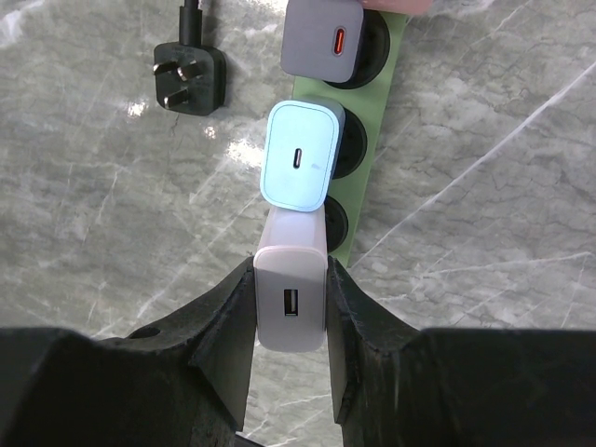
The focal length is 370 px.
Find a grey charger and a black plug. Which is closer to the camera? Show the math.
Grey charger: pixel (321, 28), depth ≈ 13.2 cm
Black plug: pixel (189, 69), depth ≈ 18.6 cm
Depths: 13.2 < 18.6
Closer: grey charger
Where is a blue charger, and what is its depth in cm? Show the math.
Position in the image: (304, 128)
Endpoints: (265, 146), (335, 159)
Span in the image = √((335 − 265)² + (159 − 146)²) = 71 px
Real span ≈ 2.8 cm
Depth = focal length × real span / span in the image = 370 × 2.8 / 71 = 14.6 cm
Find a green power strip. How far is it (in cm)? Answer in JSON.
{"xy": [365, 101], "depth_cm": 17.3}
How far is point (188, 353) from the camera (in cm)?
6.2
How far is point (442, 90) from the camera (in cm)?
19.1
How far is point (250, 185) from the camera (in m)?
0.231
